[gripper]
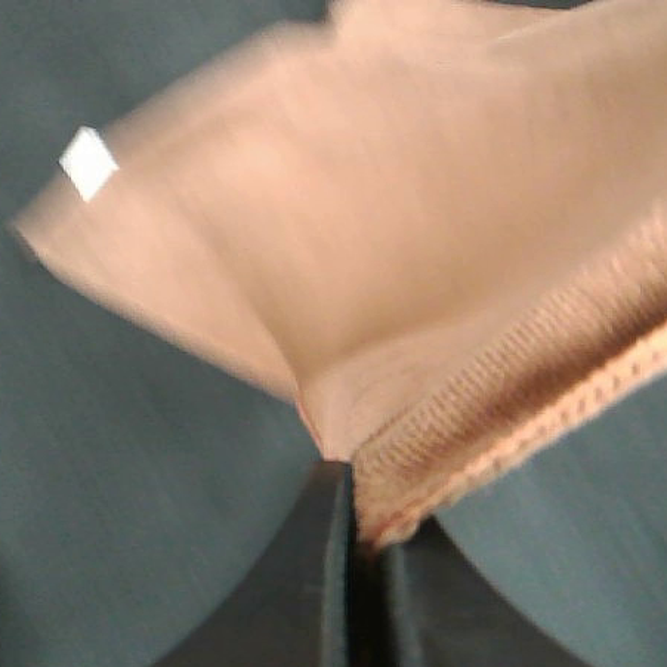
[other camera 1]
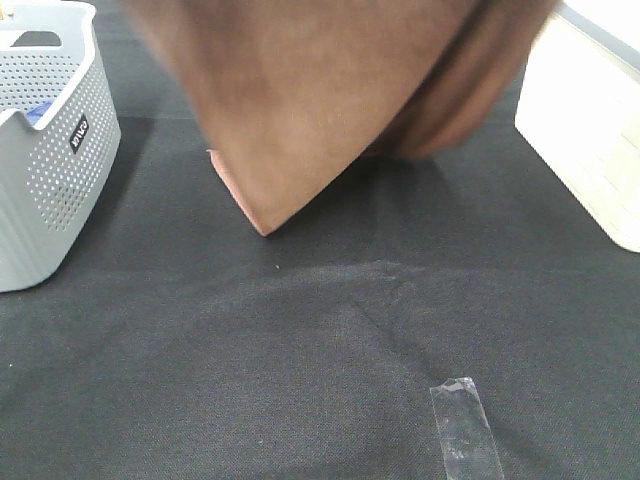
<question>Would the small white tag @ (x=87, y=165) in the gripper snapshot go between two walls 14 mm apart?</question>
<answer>nope</answer>
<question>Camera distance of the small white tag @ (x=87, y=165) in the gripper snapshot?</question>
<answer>The distance between the lens and the small white tag @ (x=87, y=165) in the gripper snapshot is 446 mm.</answer>
